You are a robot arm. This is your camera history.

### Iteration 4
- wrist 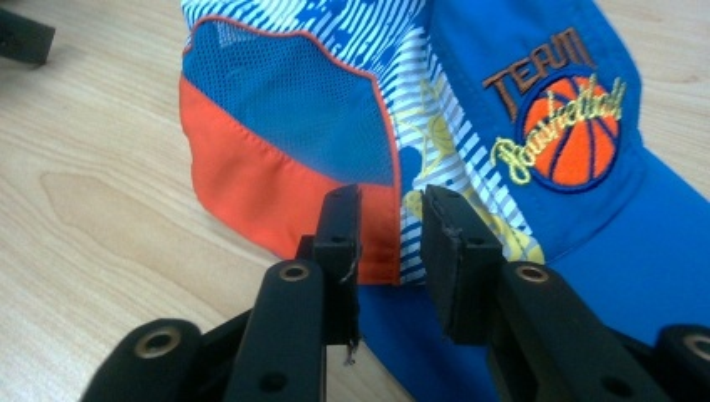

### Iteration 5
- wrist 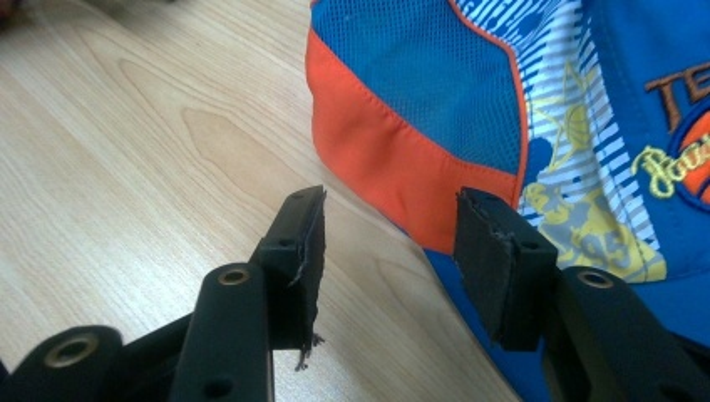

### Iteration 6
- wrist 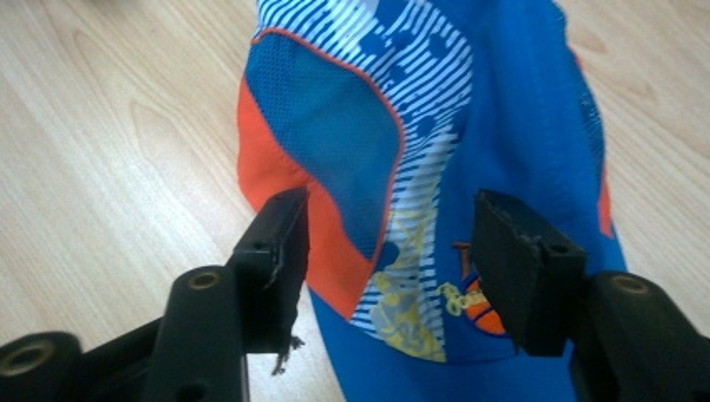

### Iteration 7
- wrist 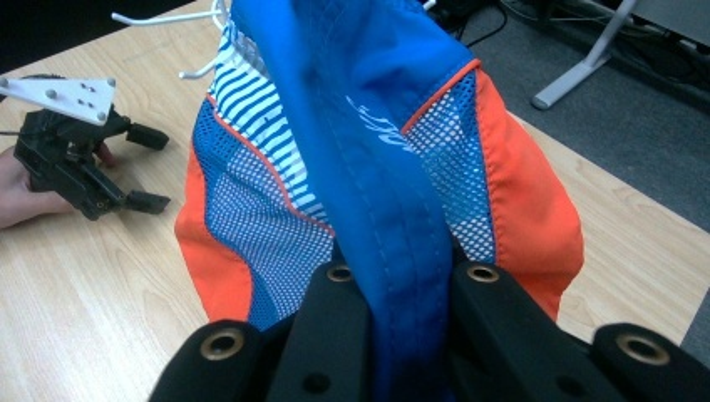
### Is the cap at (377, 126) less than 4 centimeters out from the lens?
No.

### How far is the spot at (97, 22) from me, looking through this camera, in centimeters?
131.7

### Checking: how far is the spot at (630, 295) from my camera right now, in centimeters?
35.5

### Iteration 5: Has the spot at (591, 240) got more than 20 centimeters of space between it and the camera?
No.

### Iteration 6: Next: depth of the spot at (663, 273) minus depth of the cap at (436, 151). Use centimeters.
4.7

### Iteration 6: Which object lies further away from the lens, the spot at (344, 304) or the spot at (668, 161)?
spot at (668, 161)

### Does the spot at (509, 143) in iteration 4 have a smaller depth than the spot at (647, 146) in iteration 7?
Yes.

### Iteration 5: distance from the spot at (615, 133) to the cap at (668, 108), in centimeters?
1.2

